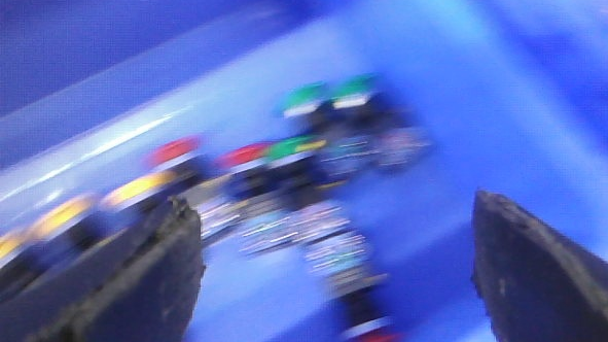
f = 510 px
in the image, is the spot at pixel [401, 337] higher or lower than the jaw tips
Lower.

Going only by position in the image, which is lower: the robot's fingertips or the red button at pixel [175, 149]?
The robot's fingertips.

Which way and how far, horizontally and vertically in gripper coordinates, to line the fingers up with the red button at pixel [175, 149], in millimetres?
Left by 109 millimetres / down by 81 millimetres.

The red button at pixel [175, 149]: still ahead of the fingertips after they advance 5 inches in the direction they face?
Yep.

